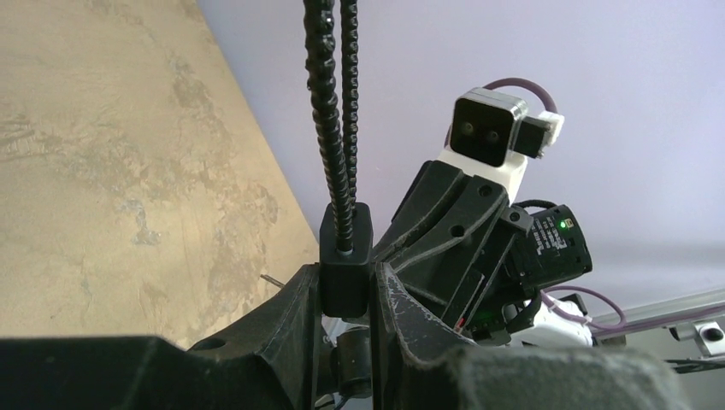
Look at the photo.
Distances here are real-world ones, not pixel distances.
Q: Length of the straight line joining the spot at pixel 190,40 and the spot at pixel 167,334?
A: Around 468 mm.
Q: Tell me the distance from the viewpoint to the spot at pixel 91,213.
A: Around 355 mm.
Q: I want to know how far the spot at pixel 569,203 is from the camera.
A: Around 673 mm.
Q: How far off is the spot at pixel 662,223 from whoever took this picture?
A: Around 650 mm.
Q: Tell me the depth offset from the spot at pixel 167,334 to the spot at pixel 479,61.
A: Around 241 mm.
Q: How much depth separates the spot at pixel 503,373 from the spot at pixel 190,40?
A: Around 567 mm.
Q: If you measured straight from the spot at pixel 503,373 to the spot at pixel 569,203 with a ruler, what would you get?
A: Around 736 mm.
